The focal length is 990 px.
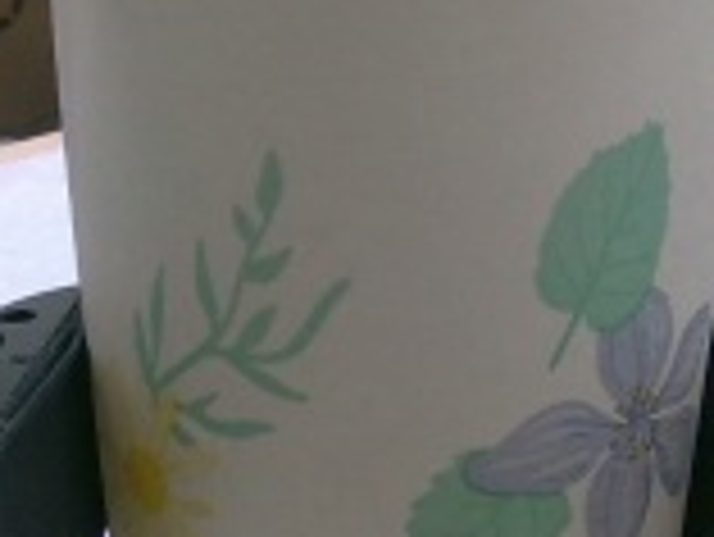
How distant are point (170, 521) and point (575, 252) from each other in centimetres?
3.6

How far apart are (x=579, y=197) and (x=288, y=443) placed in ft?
0.084

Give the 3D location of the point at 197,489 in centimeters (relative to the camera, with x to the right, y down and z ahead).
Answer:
(-1.2, 1.6, 7.2)

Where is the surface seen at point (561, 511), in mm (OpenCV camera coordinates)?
(15, 18, 72)

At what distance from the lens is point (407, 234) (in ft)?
0.210

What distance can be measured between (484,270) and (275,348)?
1.5cm

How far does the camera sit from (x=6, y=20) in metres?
2.590

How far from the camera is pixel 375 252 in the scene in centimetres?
6.4

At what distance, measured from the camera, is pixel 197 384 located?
0.228 feet

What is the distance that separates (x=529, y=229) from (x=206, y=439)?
0.027 metres

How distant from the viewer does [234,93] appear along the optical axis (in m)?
0.064

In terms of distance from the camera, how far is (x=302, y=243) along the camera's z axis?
6.4cm

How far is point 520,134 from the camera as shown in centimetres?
6.4

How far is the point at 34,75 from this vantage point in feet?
8.885

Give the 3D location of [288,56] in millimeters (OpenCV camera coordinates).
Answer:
(-4, -13, 62)

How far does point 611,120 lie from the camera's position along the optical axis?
0.217ft

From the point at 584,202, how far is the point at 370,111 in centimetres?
1.6
